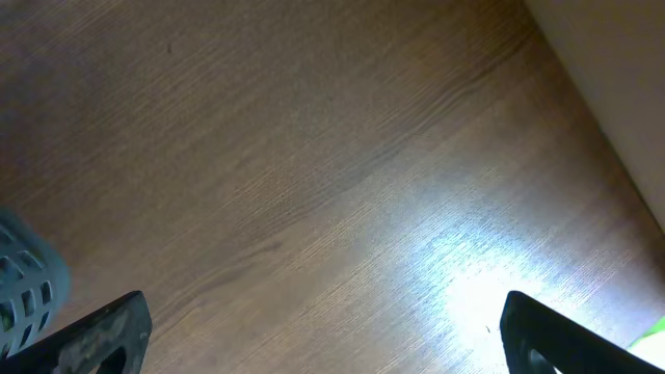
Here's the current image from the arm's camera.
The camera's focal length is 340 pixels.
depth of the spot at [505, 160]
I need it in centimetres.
~37.9 centimetres
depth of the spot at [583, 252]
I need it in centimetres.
~40.0 centimetres
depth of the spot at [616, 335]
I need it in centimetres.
~41.3 centimetres
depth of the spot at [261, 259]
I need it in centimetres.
~34.6 centimetres
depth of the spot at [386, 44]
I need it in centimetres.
~35.3 centimetres
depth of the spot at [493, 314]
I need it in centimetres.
~38.7 centimetres
